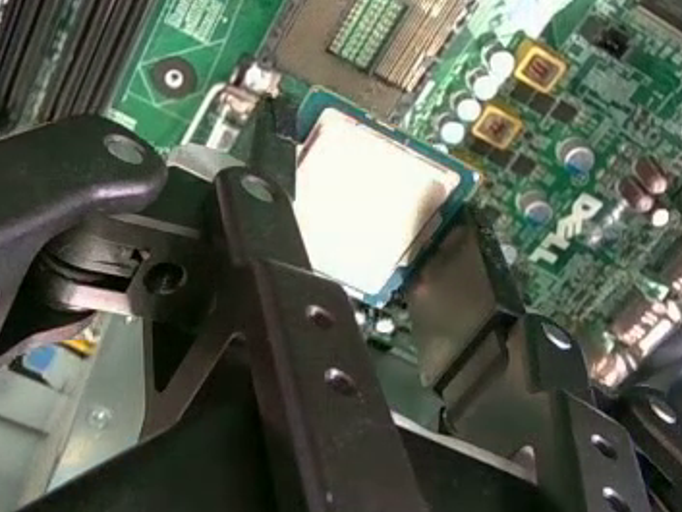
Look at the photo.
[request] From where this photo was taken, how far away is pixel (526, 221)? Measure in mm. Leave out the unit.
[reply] 230
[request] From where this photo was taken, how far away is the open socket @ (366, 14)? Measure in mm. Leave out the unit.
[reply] 194
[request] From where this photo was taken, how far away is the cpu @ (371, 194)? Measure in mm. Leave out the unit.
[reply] 149
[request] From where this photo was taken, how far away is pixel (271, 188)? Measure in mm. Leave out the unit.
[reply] 114
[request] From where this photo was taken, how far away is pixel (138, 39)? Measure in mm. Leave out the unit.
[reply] 197
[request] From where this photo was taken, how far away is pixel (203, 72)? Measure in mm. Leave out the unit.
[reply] 203
